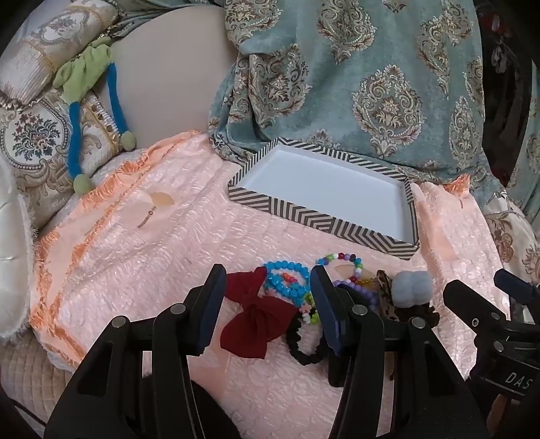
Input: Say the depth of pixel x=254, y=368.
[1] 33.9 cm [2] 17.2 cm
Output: 2
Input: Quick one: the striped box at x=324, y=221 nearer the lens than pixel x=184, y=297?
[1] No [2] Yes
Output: 1
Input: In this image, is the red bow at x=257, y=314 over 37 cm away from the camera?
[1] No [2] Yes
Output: 1
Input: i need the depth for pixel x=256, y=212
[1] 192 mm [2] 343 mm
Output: 2
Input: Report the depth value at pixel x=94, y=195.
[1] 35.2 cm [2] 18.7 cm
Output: 1
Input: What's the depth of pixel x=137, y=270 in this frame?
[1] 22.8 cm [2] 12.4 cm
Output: 1
